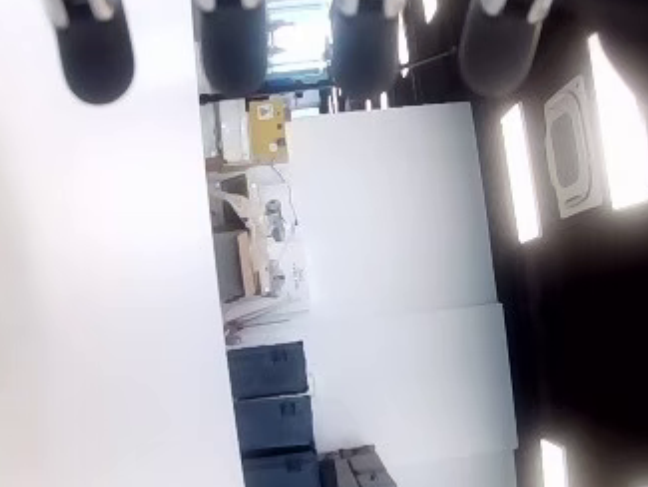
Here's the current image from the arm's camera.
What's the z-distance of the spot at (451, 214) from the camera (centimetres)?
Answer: 338.3 centimetres
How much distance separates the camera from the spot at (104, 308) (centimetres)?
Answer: 20.7 centimetres
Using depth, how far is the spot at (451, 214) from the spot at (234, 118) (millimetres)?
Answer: 960 millimetres
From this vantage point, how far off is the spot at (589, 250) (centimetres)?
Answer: 273.6 centimetres
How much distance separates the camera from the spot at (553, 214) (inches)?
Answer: 115.6 inches
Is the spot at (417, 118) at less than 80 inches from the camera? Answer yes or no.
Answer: no
